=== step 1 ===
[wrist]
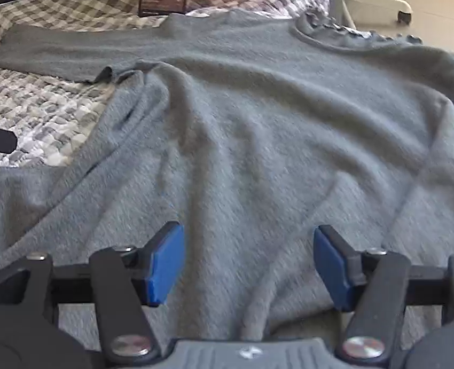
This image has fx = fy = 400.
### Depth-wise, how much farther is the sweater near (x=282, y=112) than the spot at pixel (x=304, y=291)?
11.7 cm.

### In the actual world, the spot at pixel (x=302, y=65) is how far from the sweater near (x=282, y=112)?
8.3 cm.

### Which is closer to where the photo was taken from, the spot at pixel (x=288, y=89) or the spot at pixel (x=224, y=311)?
The spot at pixel (x=224, y=311).

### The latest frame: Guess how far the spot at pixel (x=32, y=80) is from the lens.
45.7 cm.

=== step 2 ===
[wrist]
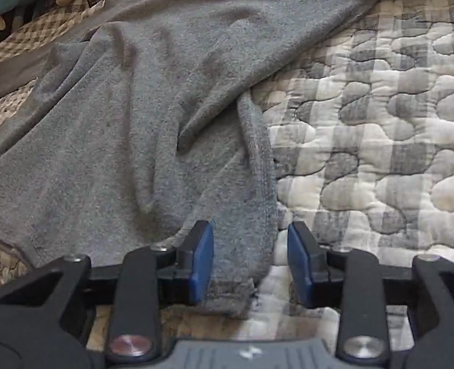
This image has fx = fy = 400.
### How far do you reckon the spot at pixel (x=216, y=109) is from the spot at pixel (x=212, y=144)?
2.2 cm.

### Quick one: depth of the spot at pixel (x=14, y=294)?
7.4 cm.

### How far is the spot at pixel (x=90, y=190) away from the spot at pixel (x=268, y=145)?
12.5 cm.

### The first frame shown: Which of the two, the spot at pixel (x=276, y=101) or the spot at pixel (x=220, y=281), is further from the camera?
The spot at pixel (x=276, y=101).

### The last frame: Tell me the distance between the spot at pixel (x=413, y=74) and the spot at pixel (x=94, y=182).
20.5 cm.

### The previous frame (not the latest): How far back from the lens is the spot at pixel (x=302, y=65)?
37.5 cm.

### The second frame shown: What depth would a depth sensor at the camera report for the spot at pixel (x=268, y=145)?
19.9 cm.

